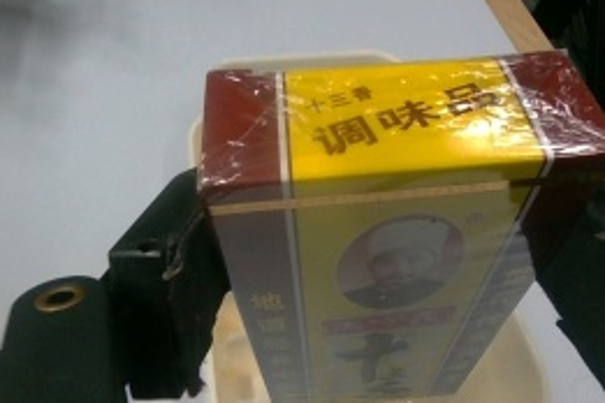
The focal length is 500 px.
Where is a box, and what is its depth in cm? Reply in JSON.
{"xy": [399, 177], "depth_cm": 6.1}
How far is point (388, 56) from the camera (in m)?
0.443
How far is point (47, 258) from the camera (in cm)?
31.3
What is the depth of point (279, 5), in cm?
48.9
